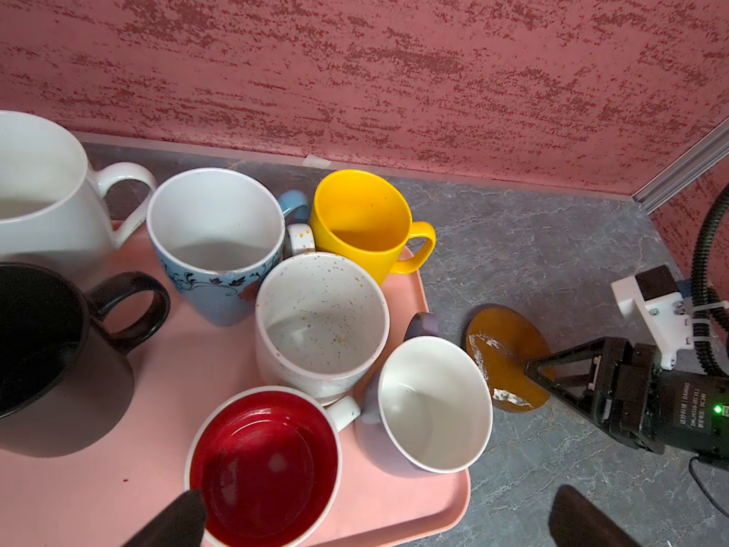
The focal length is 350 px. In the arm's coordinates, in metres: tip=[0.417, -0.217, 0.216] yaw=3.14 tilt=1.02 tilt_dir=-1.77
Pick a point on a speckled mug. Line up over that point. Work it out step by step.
Speckled mug: pixel (320, 301)
Where the gripper would land: (306, 521)
Error right in the picture ~ 0.003 m
Error up in the picture ~ 0.153 m
Picture right, in the arm's axes = (cos(yaw), sin(yaw)) = (cos(3.14), sin(3.14)) = (-1.000, 0.002)
Picture up, in the arm's axes = (-sin(yaw), cos(yaw)) = (-0.002, -1.000)
Move = error right * picture right + error up * picture up = 0.003 * (-1.000, 0.002) + 0.153 * (-0.002, -1.000) = (-0.003, -0.153) m
Goal = tip + move = (0.417, -0.217) + (-0.003, -0.153) = (0.414, -0.370) m
Length of the move = sqrt((-0.003)**2 + (-0.153)**2) = 0.153 m
Lined up to begin with (within 0.02 m)? 0.153 >= 0.02, so no
